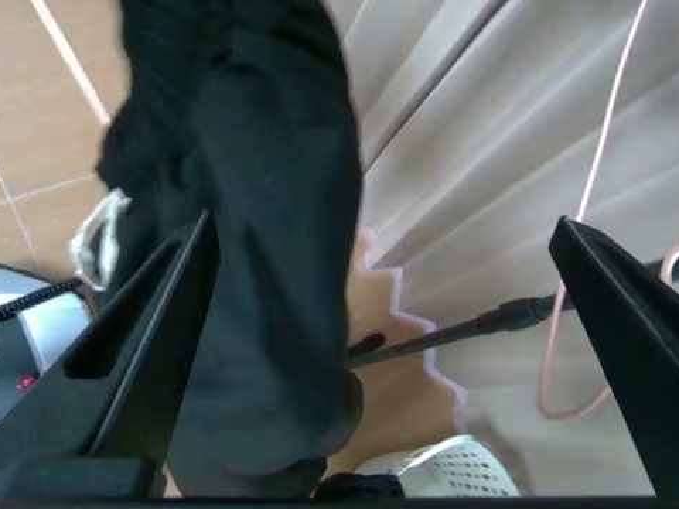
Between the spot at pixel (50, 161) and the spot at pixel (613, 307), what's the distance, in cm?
123.7 centimeters

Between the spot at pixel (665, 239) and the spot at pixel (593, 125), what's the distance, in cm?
19.2 centimeters

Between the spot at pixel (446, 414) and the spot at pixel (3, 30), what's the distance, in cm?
150.5 centimeters

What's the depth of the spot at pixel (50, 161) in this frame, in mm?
1070 millimeters

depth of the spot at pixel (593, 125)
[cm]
64.3 centimeters

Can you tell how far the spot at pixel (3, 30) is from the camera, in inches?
43.8 inches

